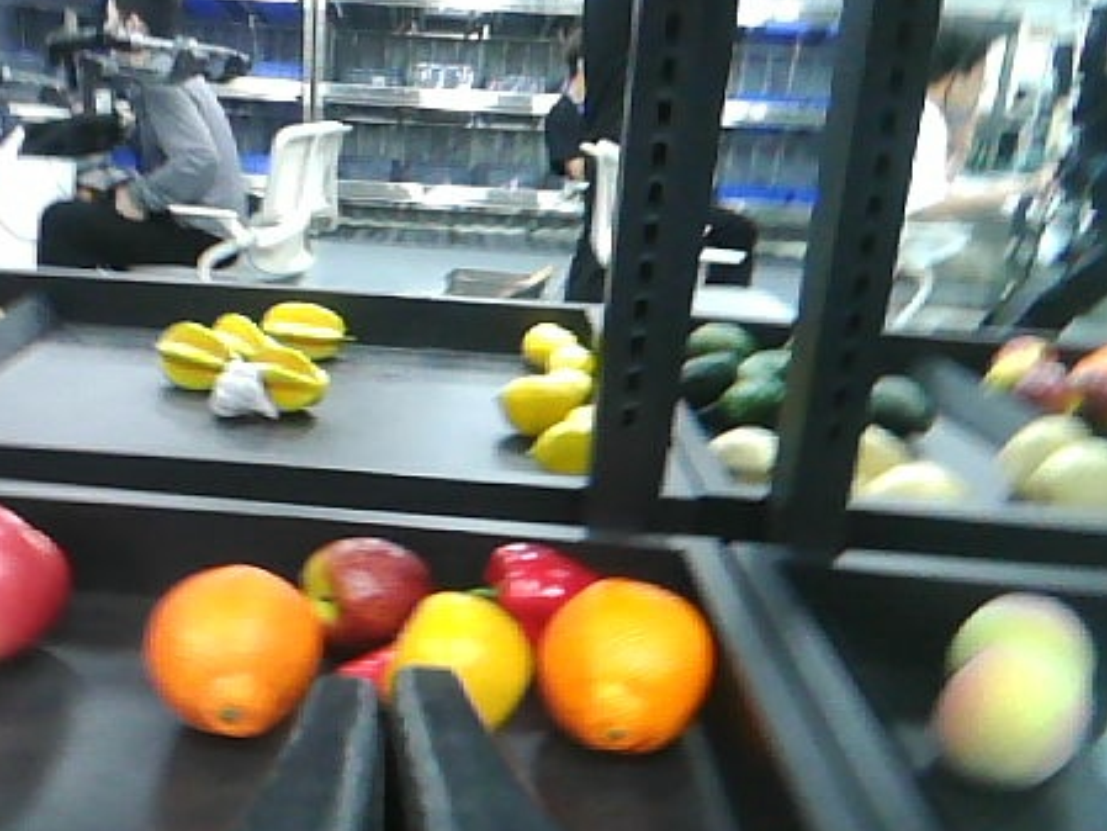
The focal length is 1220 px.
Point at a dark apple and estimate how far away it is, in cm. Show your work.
Position in the image: (366, 588)
Edge pixels: (331, 605), (423, 562)
Size in pixels = √((423 - 331)² + (605 - 562)²) = 102 px
Actual size ≈ 6.5 cm
Distance from the camera = focal length × actual size / size in pixels = 1220 × 6.5 / 102 = 77.7 cm
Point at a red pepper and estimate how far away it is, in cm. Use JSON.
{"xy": [541, 583], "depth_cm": 74.9}
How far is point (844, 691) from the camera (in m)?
0.62
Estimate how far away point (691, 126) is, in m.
0.75
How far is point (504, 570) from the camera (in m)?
0.77
